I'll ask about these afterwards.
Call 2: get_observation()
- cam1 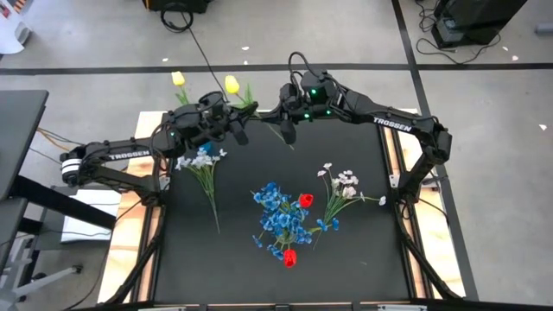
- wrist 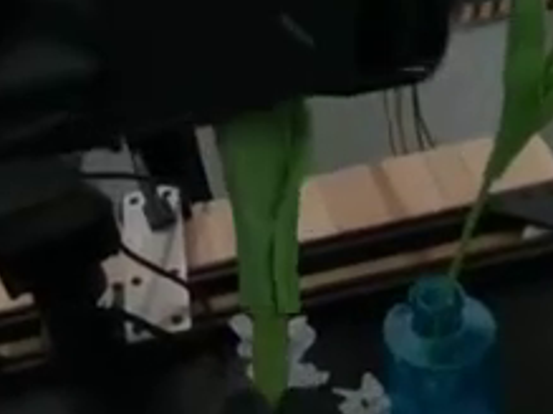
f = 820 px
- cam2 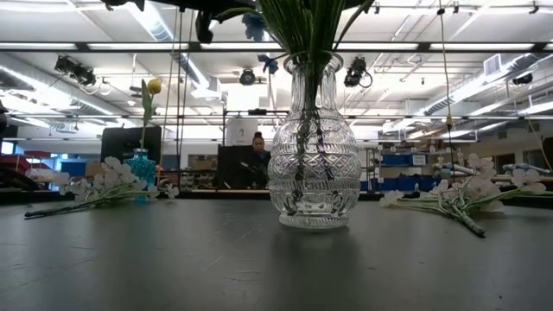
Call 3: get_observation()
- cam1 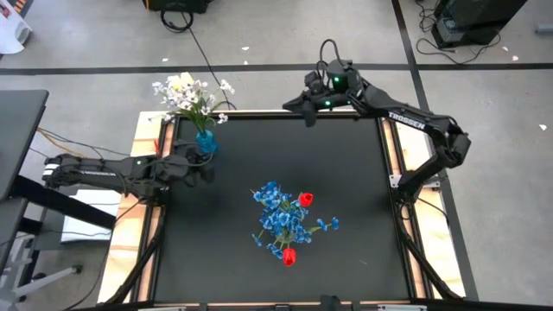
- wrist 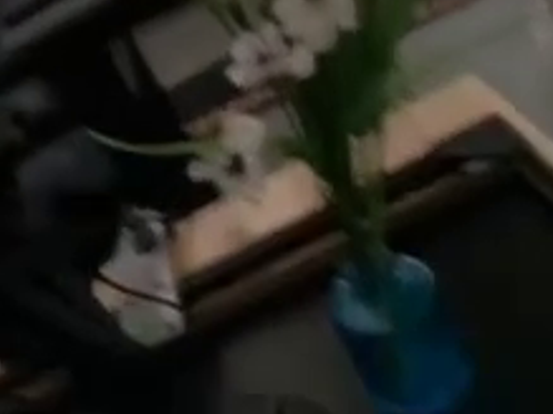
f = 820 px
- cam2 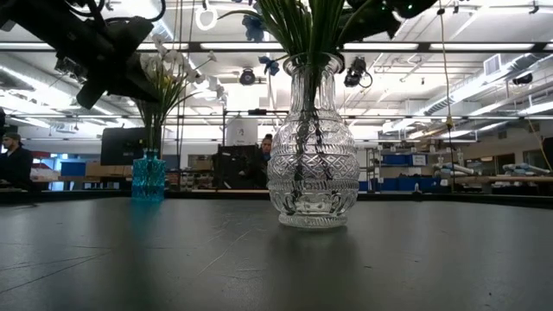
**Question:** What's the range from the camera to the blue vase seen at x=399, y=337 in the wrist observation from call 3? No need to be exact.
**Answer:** 469 mm

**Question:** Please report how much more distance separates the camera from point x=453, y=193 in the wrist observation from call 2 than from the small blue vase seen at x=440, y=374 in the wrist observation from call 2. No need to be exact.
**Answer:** 230 mm

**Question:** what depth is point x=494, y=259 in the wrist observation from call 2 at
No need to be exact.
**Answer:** 612 mm

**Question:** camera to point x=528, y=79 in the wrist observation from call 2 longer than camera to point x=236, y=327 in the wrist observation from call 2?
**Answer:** no

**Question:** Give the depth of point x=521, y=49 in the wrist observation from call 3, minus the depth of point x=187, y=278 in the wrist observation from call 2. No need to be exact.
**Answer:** 1848 mm

